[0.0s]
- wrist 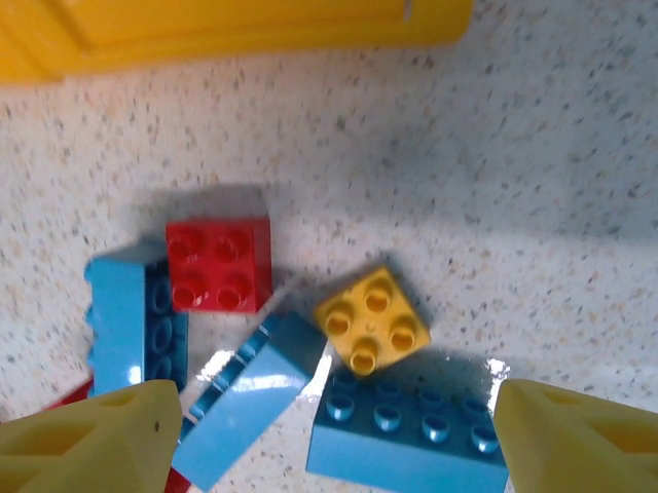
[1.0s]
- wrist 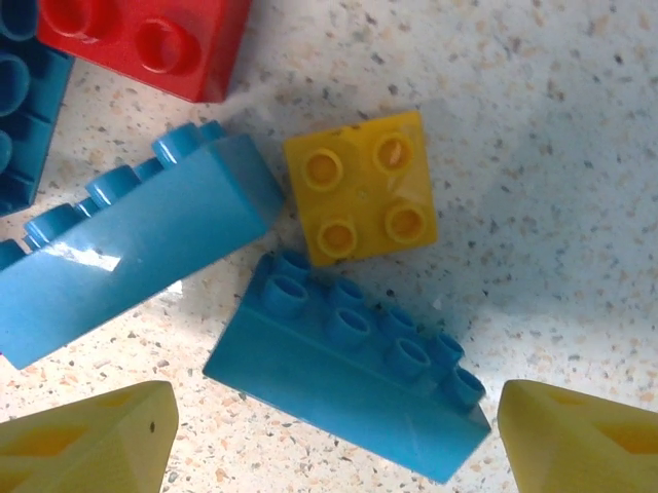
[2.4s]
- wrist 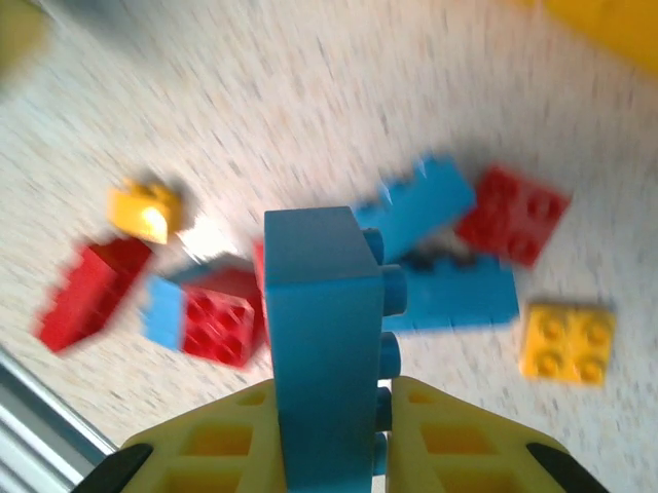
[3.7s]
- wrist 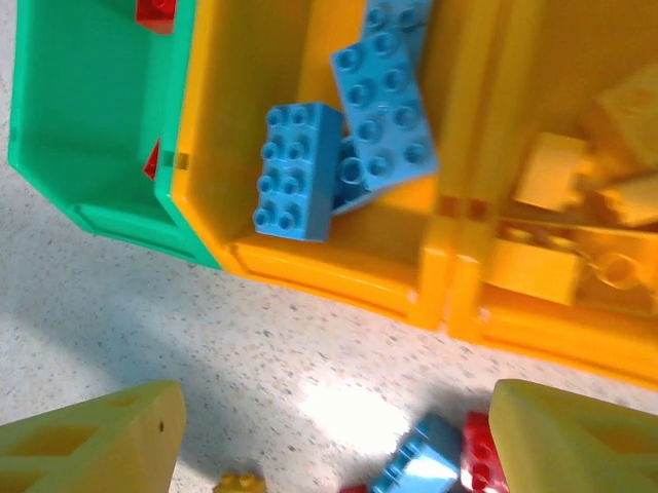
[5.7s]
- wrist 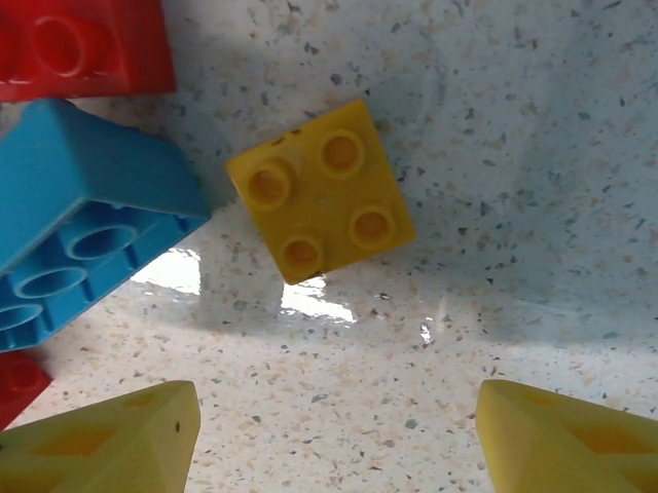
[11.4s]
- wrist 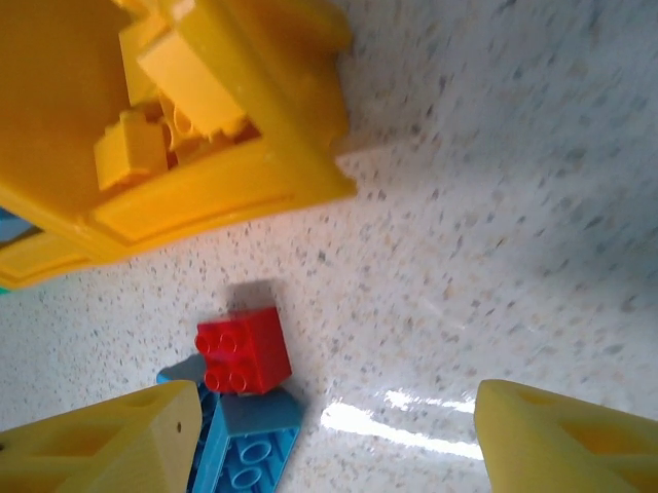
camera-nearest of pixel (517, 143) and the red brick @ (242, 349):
Pixel (517, 143)
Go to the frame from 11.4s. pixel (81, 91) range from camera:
17 centimeters
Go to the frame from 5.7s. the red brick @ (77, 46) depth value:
7 centimeters
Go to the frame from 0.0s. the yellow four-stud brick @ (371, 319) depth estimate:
14 centimeters
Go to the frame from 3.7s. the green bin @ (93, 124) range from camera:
25 centimeters
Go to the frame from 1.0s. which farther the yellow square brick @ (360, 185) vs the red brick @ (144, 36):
The yellow square brick
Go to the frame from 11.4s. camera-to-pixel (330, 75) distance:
14 centimeters
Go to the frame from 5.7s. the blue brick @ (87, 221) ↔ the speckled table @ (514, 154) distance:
9 centimeters
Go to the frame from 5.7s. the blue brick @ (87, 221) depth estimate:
7 centimeters
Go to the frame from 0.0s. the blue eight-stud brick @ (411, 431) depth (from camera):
13 centimeters
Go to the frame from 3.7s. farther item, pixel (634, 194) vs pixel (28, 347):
Pixel (28, 347)
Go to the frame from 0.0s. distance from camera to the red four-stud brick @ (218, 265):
14 centimeters
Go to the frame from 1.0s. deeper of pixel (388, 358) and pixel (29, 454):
Pixel (388, 358)
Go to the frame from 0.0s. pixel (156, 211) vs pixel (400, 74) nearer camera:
Pixel (400, 74)
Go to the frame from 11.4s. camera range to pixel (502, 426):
8 centimeters
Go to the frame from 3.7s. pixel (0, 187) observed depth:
35 centimeters
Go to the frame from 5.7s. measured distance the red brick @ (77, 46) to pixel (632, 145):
11 centimeters
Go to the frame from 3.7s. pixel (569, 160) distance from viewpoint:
17 centimeters
